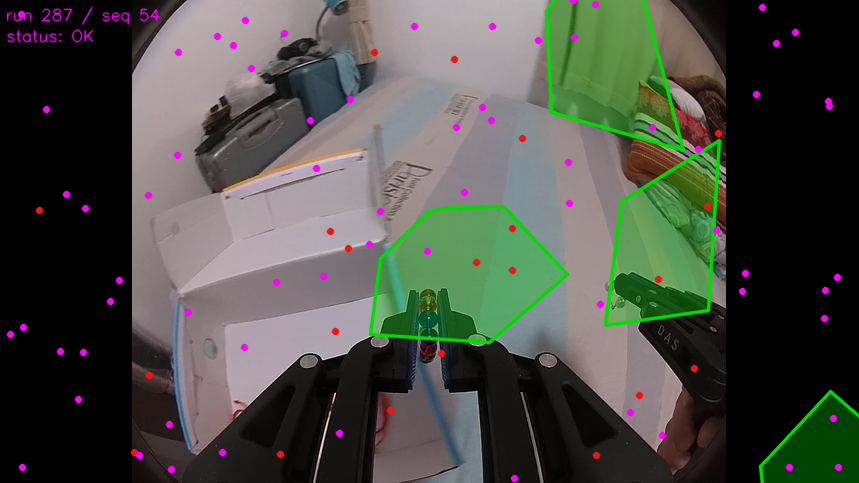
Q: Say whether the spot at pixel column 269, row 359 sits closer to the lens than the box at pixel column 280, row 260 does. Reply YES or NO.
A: NO.
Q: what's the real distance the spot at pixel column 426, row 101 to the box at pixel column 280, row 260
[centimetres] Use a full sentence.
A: The spot at pixel column 426, row 101 and the box at pixel column 280, row 260 are 86.4 centimetres apart.
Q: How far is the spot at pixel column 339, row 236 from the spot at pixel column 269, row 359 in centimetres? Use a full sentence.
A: The distance of the spot at pixel column 339, row 236 from the spot at pixel column 269, row 359 is about 24.2 centimetres.
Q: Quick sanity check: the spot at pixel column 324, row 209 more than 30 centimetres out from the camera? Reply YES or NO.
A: YES.
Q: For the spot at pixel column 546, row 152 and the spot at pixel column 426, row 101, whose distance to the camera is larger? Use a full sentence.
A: Out of the spot at pixel column 546, row 152 and the spot at pixel column 426, row 101, the one further from the camera is the spot at pixel column 426, row 101.
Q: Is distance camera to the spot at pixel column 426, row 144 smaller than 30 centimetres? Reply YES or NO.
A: NO.
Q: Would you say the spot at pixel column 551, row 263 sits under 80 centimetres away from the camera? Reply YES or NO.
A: YES.
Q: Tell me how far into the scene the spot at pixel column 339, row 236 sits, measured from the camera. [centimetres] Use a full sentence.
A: From the viewpoint of this photo, the spot at pixel column 339, row 236 is 38.1 centimetres away.
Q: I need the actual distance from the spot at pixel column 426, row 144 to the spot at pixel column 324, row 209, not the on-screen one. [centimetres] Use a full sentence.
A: The estimated distance from the spot at pixel column 324, row 209 to the spot at pixel column 426, row 144 is 35.9 centimetres.
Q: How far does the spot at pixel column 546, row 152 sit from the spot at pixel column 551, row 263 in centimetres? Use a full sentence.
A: A straight line from the spot at pixel column 551, row 263 to the spot at pixel column 546, row 152 would be 45.3 centimetres long.
